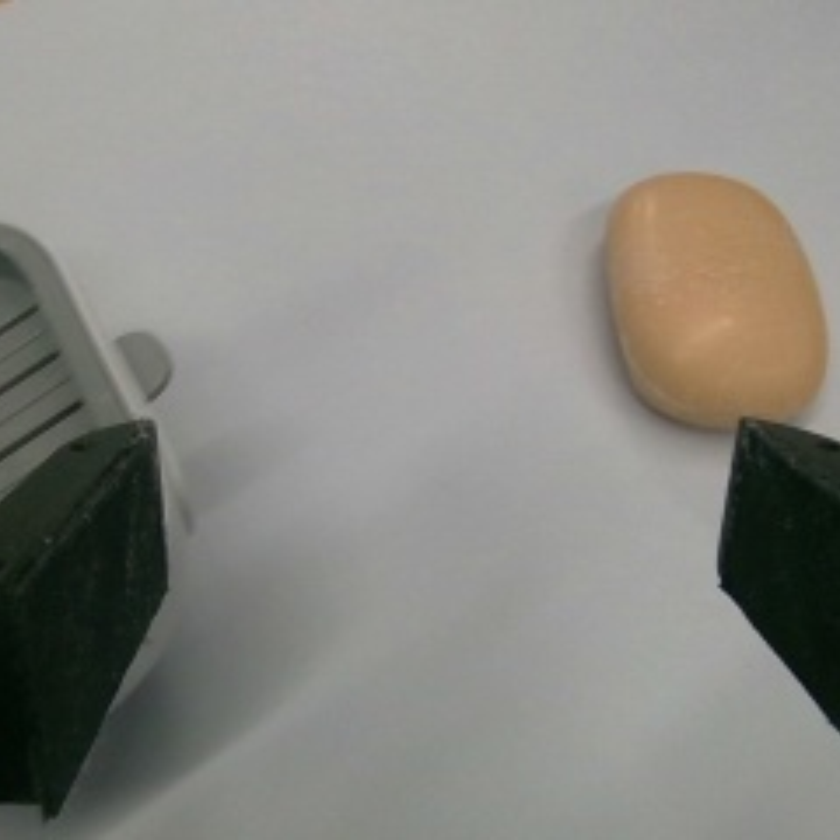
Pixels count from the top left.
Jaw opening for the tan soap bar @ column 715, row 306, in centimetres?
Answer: ~5.5 cm
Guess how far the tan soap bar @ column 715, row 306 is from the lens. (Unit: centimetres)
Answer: ~20.2 cm
